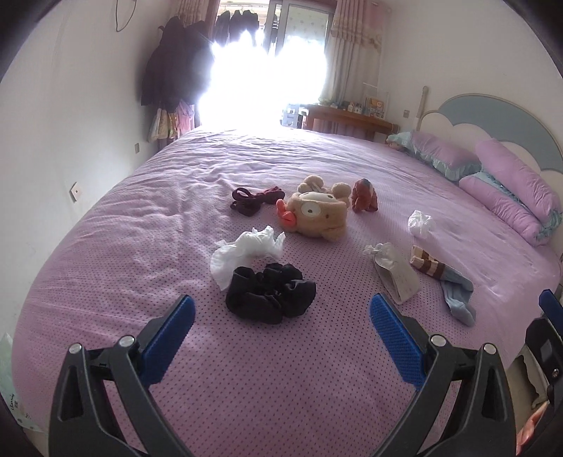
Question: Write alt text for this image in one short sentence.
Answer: A gripper reaches over a pink-covered bed scattered with a plush toy, crumpled white tissues and small bundles of cloth.

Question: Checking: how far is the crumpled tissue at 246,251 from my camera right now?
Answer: 21.9 centimeters.

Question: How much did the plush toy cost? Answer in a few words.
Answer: Can't tell from the photo.

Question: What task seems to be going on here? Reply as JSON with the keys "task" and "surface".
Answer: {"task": "picking up or tidying scattered items", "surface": "bed"}

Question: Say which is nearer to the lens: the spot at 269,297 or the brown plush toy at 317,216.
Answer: The spot at 269,297.

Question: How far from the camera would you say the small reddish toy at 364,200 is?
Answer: 36.8 centimeters.

